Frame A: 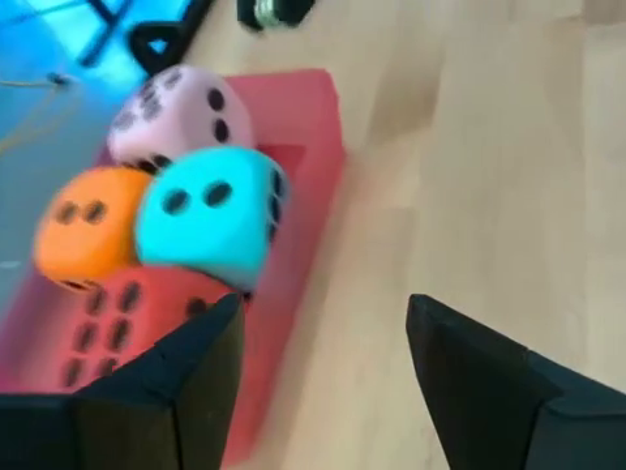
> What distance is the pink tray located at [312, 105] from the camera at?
It's 30.6 centimeters away.
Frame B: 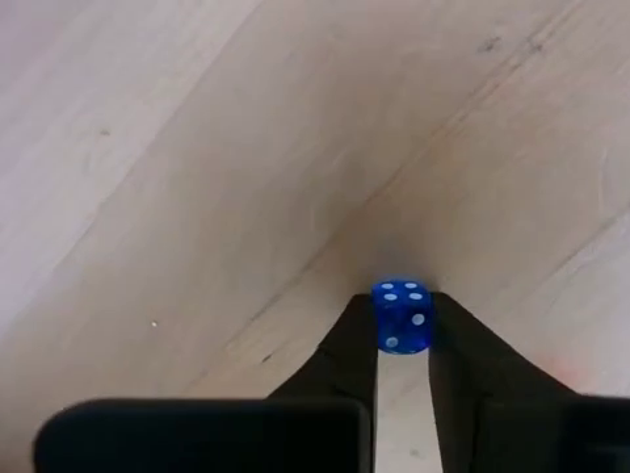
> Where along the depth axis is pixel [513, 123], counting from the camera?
9.4 centimeters, roughly.
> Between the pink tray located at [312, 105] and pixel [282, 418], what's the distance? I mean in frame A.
~21.1 centimeters
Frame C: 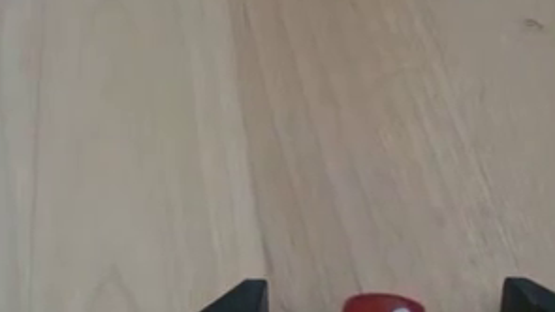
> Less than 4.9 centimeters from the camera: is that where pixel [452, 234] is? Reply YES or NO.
NO
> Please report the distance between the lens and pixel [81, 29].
About 15.9 centimeters from the camera.
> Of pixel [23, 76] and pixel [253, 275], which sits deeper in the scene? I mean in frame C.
Pixel [23, 76], it's more distant.
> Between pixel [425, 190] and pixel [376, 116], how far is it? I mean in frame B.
Around 2.1 centimeters, point to point.
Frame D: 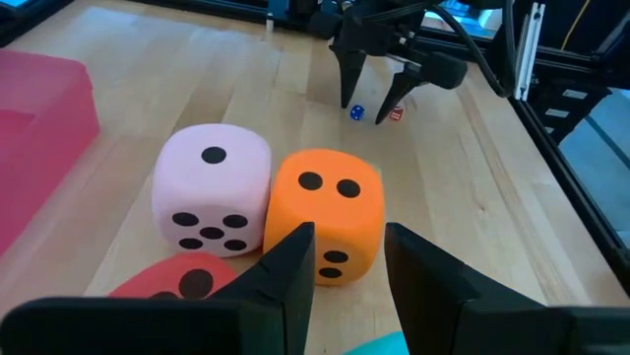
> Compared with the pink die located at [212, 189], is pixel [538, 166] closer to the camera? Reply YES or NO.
NO
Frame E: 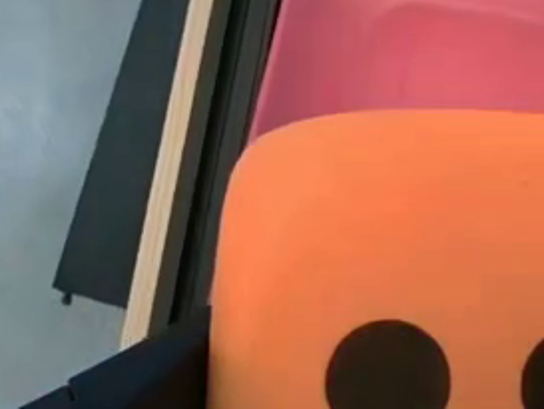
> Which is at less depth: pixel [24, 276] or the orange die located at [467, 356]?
That would be the orange die located at [467, 356].
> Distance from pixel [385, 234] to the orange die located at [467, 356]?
I'd say 2.0 centimeters.
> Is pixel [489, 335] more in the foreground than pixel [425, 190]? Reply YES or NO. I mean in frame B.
YES
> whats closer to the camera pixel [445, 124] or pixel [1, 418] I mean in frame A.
Pixel [1, 418] is closest.
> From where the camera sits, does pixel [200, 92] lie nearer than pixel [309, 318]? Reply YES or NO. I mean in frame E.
NO
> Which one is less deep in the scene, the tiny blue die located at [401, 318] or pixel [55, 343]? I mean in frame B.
The tiny blue die located at [401, 318] is the nearer one.
